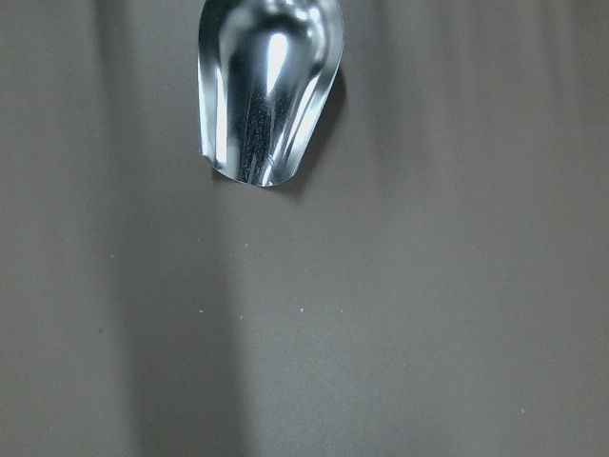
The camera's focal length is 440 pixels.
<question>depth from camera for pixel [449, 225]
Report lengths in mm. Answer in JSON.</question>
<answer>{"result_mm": 333}</answer>
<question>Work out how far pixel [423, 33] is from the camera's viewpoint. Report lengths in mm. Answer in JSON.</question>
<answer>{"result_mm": 327}</answer>
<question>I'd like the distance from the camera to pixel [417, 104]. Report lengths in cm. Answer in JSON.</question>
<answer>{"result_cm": 32.9}</answer>
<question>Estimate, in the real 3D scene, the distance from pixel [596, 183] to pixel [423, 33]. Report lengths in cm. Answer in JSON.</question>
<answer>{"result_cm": 17.2}</answer>
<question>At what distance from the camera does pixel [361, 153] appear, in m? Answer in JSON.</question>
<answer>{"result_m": 0.331}</answer>
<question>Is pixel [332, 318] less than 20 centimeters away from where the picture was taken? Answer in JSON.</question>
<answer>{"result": false}</answer>
